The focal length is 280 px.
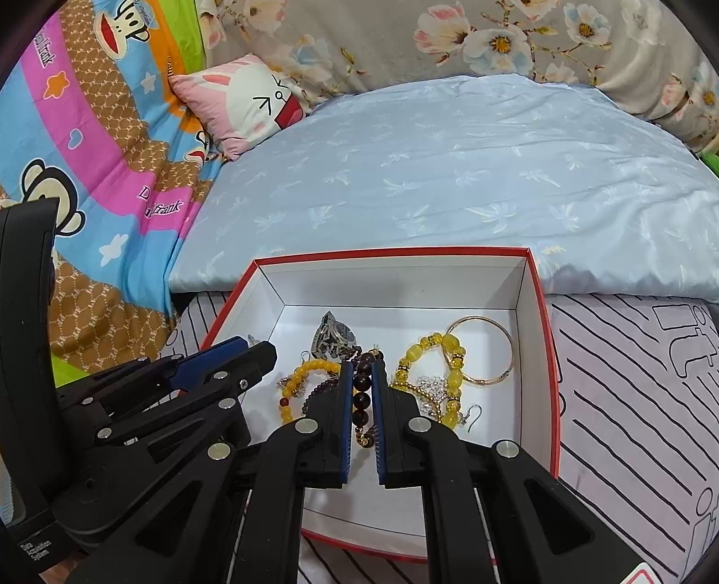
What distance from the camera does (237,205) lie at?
41.6 centimetres

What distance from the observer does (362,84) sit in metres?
0.756

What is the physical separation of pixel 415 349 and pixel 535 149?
1.162 ft

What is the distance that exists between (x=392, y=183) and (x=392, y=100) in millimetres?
539

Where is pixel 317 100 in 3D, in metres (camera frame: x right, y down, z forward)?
(-0.147, -0.670, 0.819)

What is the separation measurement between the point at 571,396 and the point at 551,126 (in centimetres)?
51.1

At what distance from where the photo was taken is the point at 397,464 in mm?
62

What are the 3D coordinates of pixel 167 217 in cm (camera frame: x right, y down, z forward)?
(-33.8, -13.4, 40.5)

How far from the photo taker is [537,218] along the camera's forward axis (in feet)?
0.727

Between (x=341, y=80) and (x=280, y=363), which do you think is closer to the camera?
(x=280, y=363)

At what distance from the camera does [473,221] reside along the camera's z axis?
243 millimetres

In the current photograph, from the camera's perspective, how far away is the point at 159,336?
0.324 meters

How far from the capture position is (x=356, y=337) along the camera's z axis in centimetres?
23.5

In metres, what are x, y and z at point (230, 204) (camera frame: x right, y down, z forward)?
(-0.218, -0.150, 0.429)

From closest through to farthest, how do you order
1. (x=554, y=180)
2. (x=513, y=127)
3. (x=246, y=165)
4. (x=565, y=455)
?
(x=565, y=455)
(x=554, y=180)
(x=513, y=127)
(x=246, y=165)

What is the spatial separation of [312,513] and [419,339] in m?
0.154

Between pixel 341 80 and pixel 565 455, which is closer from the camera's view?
pixel 565 455

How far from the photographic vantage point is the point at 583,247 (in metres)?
0.186

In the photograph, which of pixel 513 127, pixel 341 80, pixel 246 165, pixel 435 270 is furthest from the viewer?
pixel 341 80

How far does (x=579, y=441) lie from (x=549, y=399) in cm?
7.2

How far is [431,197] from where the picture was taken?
28.7 cm

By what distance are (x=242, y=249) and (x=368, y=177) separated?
7.30 inches

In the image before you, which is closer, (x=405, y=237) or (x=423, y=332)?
(x=423, y=332)
